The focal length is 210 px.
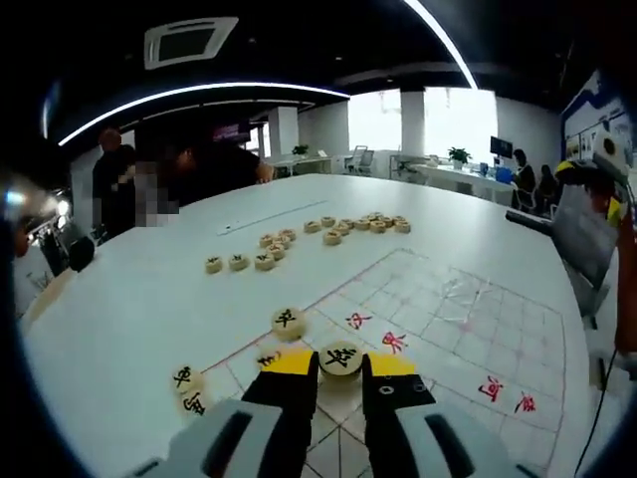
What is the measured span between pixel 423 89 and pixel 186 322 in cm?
532.6

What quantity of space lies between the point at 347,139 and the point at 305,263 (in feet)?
19.044

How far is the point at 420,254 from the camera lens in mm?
265

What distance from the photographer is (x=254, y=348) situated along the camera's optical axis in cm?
14.5

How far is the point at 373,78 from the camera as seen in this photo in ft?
10.724

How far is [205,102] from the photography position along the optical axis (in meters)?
3.257

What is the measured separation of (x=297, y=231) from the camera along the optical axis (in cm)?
35.6

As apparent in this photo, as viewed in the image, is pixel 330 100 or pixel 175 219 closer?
pixel 175 219

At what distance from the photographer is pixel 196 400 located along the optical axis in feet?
0.288

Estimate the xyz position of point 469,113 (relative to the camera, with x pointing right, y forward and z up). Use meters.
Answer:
(2.781, 2.840, 2.920)

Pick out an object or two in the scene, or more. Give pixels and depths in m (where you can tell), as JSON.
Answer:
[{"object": "white table", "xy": [149, 299]}, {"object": "white chessboard", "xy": [437, 319], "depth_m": 0.161}]

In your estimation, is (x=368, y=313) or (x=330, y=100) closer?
(x=368, y=313)

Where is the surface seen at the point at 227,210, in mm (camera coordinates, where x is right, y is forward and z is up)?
(-302, 540, 132)

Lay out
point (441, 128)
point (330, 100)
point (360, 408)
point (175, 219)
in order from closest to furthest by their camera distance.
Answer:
point (360, 408) → point (175, 219) → point (441, 128) → point (330, 100)

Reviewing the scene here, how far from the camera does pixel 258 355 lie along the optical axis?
138 mm

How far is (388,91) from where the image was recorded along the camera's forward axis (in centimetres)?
378.4

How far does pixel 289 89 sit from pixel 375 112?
225.1 centimetres

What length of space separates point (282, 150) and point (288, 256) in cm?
626.1
